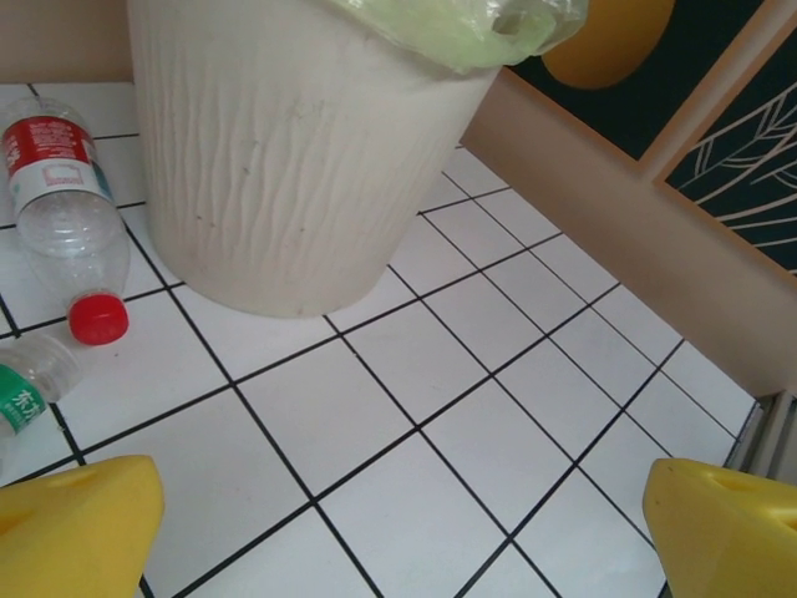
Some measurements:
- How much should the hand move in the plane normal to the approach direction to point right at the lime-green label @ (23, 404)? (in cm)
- 19.8 cm to the left, 8.9 cm down.
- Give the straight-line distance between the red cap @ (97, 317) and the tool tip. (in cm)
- About 27.7 cm.
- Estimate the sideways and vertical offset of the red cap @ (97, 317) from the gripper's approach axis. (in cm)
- 18.5 cm to the left, 6.9 cm down.
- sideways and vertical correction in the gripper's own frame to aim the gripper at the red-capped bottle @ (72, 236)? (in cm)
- 22.2 cm to the left, 3.5 cm down.
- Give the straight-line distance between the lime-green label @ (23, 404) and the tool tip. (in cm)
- About 25.6 cm.
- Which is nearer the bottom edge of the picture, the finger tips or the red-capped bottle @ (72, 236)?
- The finger tips.
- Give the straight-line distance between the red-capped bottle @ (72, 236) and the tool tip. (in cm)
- About 33.3 cm.
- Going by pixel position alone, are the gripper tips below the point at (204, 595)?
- No.
